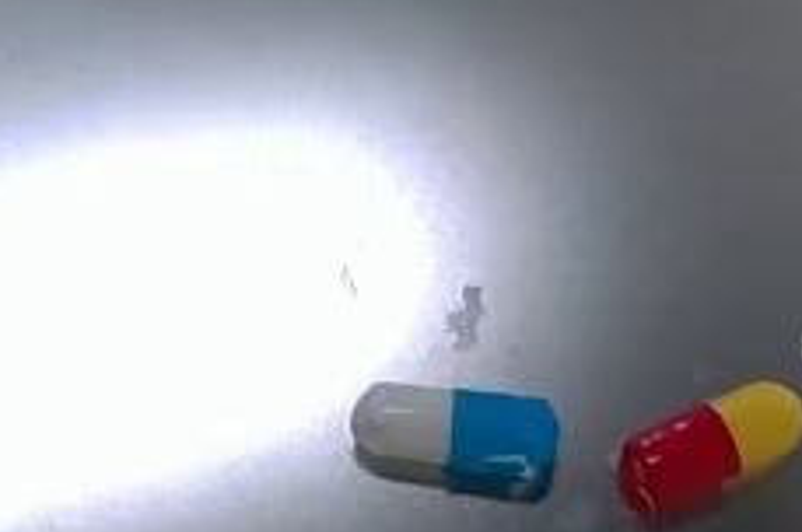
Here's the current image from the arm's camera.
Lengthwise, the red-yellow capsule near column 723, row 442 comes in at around 2.0 centimeters.
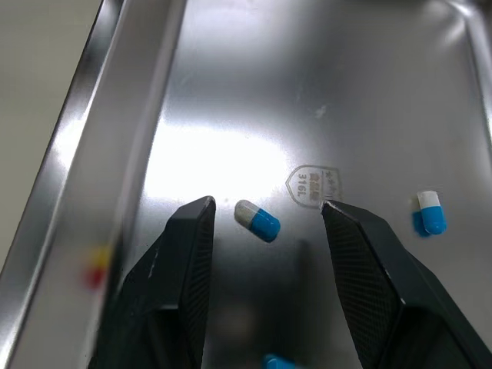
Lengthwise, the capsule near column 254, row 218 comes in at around 1.9 centimeters.
